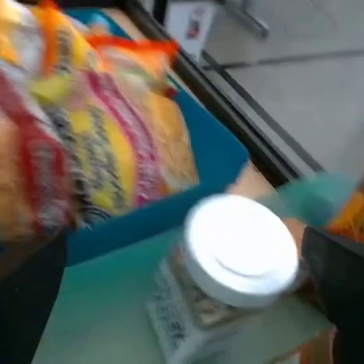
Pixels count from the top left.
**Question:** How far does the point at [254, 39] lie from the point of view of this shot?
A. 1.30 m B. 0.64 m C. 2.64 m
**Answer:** C

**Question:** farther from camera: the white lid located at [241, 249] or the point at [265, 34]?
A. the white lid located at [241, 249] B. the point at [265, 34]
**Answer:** B

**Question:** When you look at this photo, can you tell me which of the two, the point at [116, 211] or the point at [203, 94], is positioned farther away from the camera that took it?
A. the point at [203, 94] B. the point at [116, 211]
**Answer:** A

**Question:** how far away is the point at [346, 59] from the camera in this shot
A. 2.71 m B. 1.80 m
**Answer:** A

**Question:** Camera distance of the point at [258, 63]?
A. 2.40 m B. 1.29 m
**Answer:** A

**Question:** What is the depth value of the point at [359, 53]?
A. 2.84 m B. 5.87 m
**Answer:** A

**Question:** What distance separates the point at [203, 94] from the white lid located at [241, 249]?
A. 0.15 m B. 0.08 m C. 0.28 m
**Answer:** C

